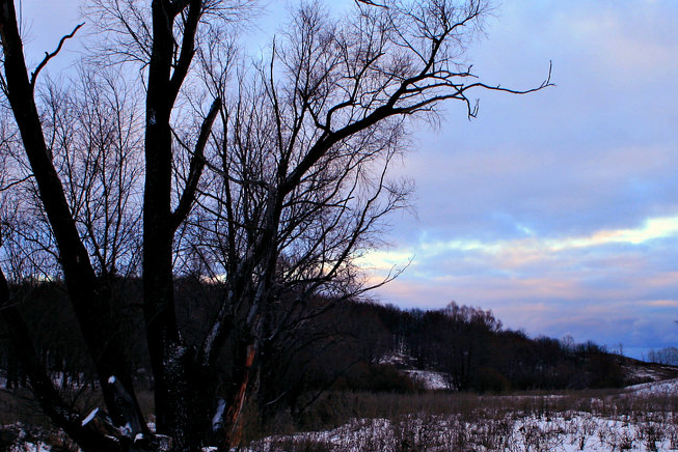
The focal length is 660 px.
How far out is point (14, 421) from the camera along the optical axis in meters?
18.9

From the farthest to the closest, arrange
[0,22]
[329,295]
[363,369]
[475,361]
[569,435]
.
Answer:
[475,361], [363,369], [329,295], [569,435], [0,22]

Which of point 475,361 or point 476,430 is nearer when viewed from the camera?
point 476,430

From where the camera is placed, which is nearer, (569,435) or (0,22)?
(0,22)

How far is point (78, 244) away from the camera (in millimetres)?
11135

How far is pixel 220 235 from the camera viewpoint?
43.8 ft

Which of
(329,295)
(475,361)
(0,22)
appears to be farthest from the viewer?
(475,361)

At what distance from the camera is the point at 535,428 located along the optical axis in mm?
14124

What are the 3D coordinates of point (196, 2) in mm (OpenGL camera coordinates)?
(-2349, 3738, -11837)

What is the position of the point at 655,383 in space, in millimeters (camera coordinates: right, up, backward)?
(20150, -10010, -39883)

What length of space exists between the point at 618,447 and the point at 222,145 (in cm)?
936

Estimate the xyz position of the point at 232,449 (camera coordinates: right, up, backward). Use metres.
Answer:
(-1.84, -3.90, -11.54)

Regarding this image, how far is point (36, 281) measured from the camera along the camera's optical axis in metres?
17.0

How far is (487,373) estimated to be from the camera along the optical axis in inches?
2668

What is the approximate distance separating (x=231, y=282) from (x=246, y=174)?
2.11 m

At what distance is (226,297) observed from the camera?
11825 mm

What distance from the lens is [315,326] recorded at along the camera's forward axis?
54.1 feet

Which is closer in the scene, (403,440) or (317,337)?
(403,440)

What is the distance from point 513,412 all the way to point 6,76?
46.3 feet

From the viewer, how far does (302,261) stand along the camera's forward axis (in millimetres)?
14058

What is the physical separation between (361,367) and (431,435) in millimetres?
24904

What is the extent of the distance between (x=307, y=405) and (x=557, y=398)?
31.0 feet

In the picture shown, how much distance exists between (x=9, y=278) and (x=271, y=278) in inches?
287
